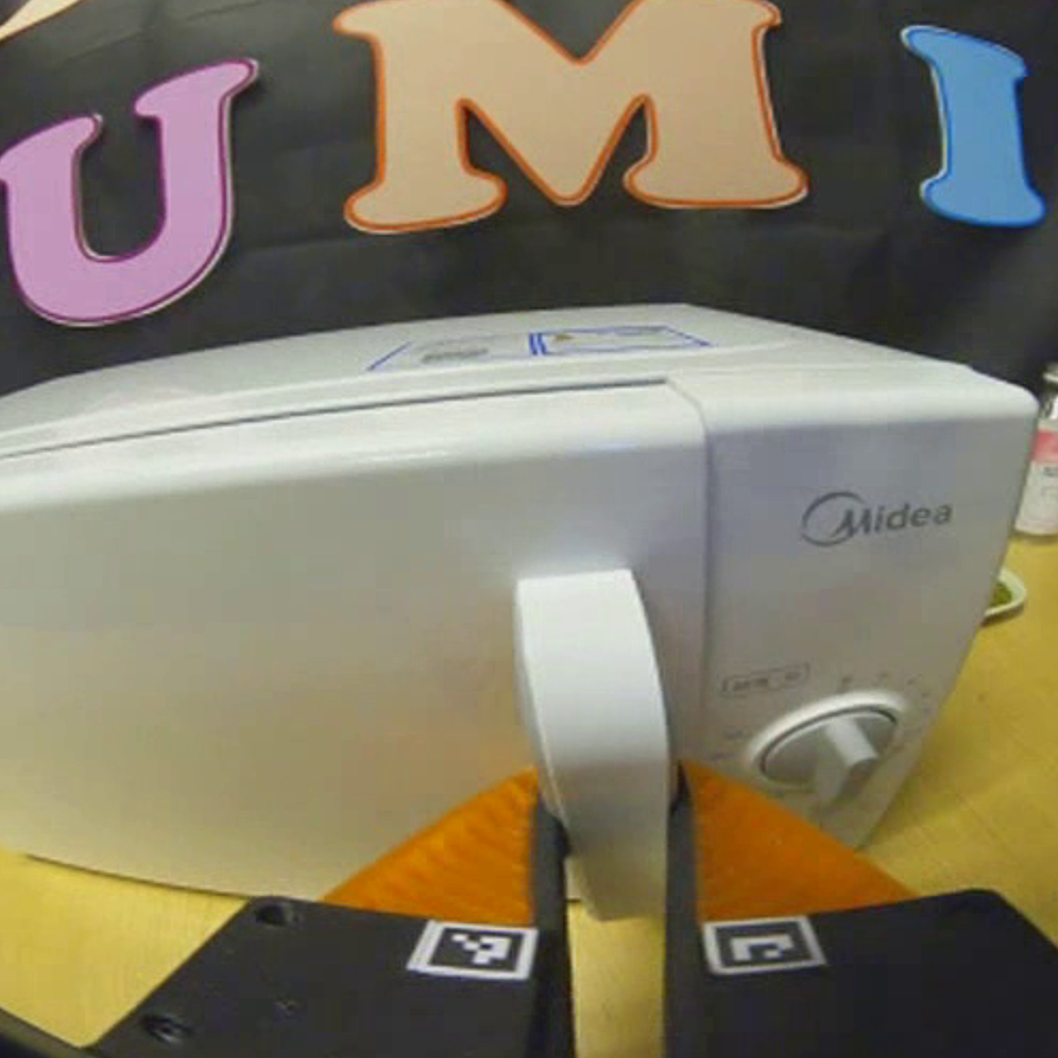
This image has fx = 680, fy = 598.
**With equal real widths, which would appear wider in the image: the round knob or the small bottle at (1054, 457)?**
the round knob

**If you reflected this image in a mirror held along its bottom edge, would the reflection show the round knob to the right or left of the small bottle at (1054, 457)?**
left

**Consider two claims. First: the round knob is farther from the lens than the small bottle at (1054, 457). Second: the small bottle at (1054, 457) is farther from the lens than the round knob. Which one is wrong, the second claim or the first claim?**
the first claim

**A horizontal line sweeps down the photo from the top edge. Which of the round knob or the small bottle at (1054, 457) does it touch first?**
the small bottle

**Which way should the round knob slide to get closer to the centre of the photo, right or left?**
left

**Would a gripper entering from the left border of the photo reach the small bottle at (1054, 457) sooner than one entering from the right border?**
no

